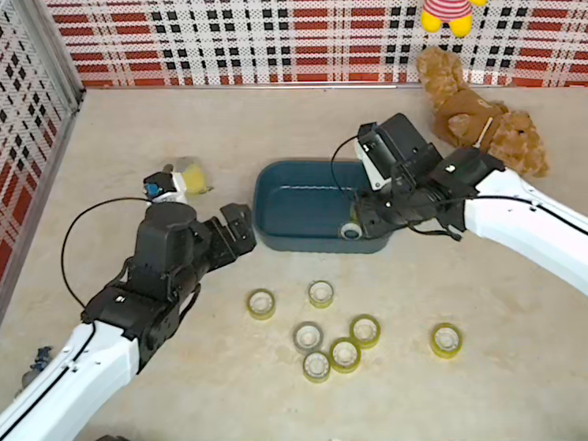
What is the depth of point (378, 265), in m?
0.982
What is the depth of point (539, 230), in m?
0.533
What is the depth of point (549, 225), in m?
0.531
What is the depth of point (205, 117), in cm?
119.4
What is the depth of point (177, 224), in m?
0.627
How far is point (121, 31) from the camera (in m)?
1.177
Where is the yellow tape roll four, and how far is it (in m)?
(365, 329), 0.904 m
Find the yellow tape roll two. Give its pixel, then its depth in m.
(320, 293), 0.939 m
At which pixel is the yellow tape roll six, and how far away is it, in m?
(346, 356), 0.877 m
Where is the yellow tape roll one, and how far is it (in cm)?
(260, 304), 92.4 cm
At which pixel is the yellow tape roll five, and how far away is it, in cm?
(316, 366), 86.9 cm
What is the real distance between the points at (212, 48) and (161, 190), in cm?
55.7
